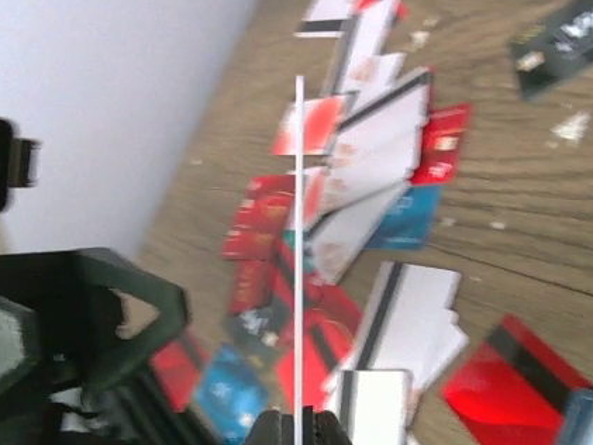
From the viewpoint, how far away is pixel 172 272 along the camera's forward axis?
57.6cm

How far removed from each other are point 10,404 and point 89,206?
1.689 feet

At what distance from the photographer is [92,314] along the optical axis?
0.239 m

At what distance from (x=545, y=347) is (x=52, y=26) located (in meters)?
0.638

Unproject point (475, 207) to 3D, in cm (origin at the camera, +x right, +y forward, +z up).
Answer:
(9.8, 30.2, 0.8)

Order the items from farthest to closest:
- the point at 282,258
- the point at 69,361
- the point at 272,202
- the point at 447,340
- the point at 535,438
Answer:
the point at 272,202
the point at 282,258
the point at 447,340
the point at 69,361
the point at 535,438

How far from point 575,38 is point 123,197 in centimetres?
56.9

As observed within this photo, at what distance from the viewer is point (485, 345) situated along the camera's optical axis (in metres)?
0.263

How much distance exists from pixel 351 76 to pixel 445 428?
0.966 ft

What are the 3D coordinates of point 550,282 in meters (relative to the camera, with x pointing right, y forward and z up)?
(0.116, 0.252, -0.028)

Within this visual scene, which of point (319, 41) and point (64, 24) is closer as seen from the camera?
point (319, 41)

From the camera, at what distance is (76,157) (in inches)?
26.89

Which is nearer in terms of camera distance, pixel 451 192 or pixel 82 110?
pixel 451 192

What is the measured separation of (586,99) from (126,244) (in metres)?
0.593

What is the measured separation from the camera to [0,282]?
0.221 meters

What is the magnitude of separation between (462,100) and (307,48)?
0.236 meters

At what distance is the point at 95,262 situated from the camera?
23.5cm

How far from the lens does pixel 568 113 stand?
281 millimetres

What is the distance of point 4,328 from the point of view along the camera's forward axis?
0.515ft

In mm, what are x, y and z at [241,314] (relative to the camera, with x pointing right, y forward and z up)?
(-44, 436, -74)

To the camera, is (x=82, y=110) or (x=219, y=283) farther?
(x=82, y=110)

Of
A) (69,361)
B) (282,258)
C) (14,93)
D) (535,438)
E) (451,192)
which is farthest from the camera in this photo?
(14,93)

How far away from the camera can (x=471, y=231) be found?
298 mm
